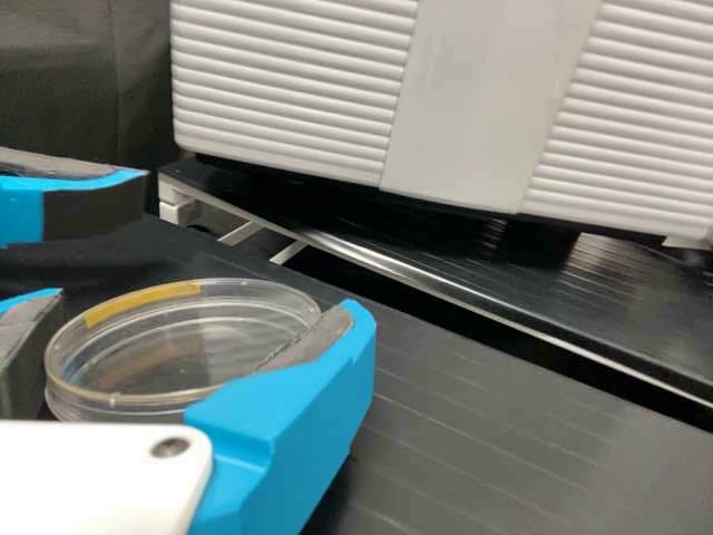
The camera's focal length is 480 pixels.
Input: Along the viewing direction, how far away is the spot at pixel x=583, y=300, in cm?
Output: around 30.2 centimeters
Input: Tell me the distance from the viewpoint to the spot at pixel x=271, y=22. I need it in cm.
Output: around 24.6 centimeters
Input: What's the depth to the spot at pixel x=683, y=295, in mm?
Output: around 328 millimeters
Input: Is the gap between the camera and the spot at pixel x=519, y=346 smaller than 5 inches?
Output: no
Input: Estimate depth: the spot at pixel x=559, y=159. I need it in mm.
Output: around 271 millimeters
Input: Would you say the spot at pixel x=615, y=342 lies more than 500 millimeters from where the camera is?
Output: no
